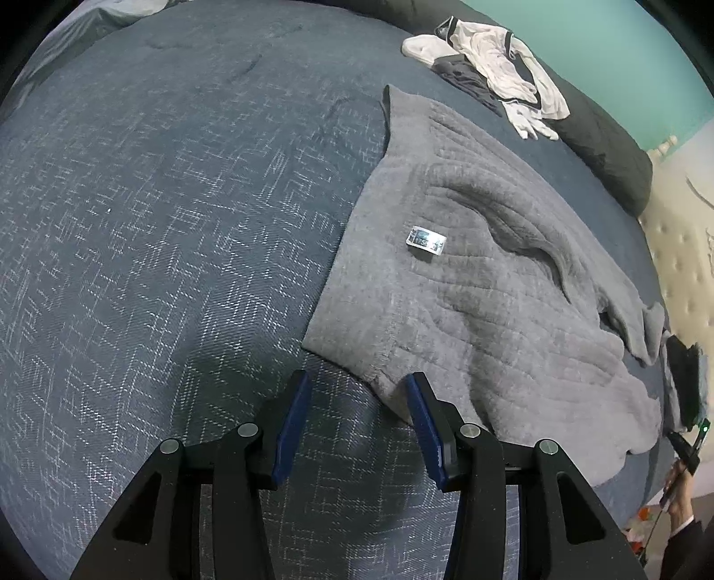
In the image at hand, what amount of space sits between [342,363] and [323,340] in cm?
1.5

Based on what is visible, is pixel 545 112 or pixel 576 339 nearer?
pixel 576 339

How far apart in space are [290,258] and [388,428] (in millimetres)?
106

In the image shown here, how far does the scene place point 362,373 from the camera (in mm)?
134

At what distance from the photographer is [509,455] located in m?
0.07

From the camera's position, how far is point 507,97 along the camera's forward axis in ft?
1.54

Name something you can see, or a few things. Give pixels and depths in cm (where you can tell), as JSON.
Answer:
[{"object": "long pillow", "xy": [602, 147]}, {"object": "label", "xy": [425, 241], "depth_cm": 16.2}, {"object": "bed", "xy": [156, 222], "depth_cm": 11.9}]

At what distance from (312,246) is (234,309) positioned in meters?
0.06

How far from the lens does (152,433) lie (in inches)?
3.51

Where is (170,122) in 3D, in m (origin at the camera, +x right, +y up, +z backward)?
(-0.147, 0.139, -0.140)

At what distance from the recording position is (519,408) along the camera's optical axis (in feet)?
0.47

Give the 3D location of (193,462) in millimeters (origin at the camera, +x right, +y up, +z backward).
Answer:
(-51, -49, -61)

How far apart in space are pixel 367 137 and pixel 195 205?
0.16 meters

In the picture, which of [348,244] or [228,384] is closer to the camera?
[228,384]

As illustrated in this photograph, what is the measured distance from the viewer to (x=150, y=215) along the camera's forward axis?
4.65 inches

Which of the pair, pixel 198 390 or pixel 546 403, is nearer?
pixel 198 390

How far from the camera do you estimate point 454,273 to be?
161 mm

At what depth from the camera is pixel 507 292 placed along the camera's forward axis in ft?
0.49
